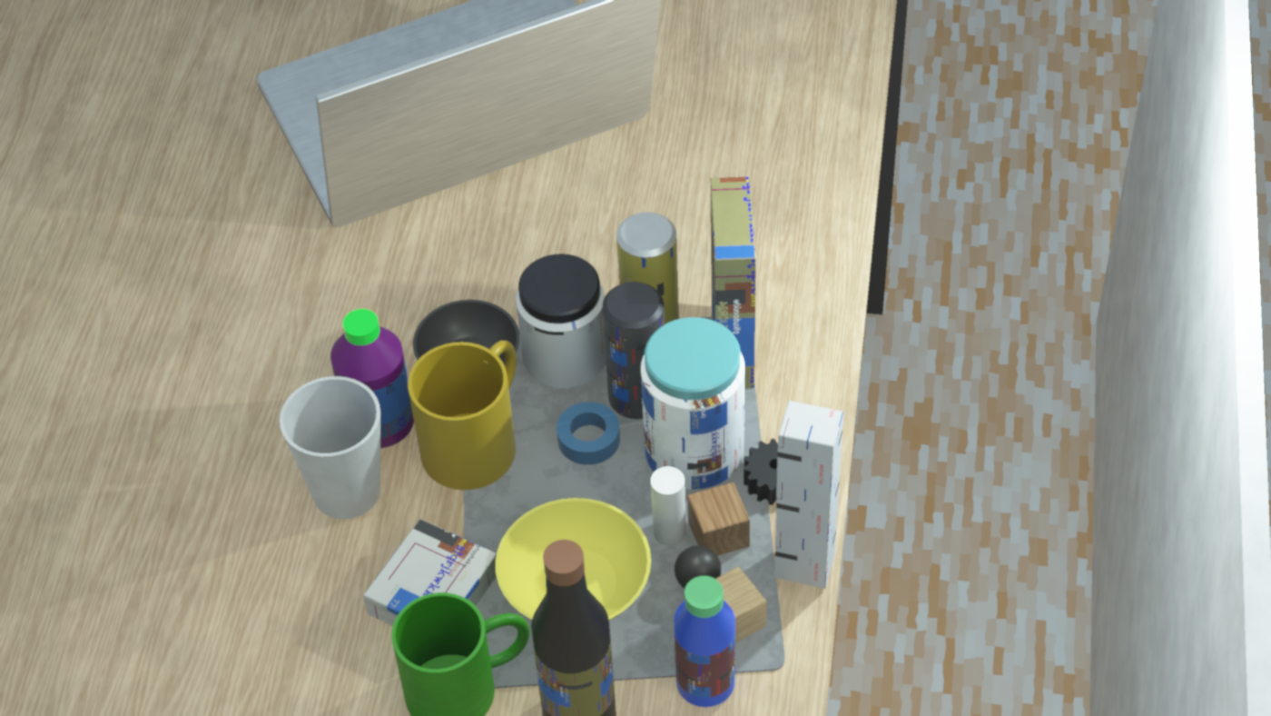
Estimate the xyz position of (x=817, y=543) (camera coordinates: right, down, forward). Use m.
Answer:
(0.149, 0.152, 1.882)

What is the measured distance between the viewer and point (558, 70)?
2148 millimetres

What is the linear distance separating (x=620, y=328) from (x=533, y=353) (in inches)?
4.89

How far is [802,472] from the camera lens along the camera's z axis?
1.812 meters

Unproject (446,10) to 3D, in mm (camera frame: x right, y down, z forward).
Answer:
(-196, -360, 2380)

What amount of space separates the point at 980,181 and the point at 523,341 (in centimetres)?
136.9

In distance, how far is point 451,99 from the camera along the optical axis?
2.109 m

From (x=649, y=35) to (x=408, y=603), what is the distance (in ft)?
1.994

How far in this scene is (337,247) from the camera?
219.4 cm

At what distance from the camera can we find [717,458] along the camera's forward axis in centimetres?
196.5

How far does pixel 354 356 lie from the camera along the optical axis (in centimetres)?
196.2

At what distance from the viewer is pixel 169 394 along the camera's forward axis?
6.851ft

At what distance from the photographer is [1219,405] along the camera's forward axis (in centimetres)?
187.2

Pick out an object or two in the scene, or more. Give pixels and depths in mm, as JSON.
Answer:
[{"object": "block", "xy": [719, 519], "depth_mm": 1929}, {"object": "box", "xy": [429, 571], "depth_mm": 1920}]

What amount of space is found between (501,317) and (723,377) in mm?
285

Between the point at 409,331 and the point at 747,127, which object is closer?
the point at 409,331

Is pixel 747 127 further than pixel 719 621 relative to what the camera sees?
Yes

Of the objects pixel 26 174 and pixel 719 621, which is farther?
pixel 26 174
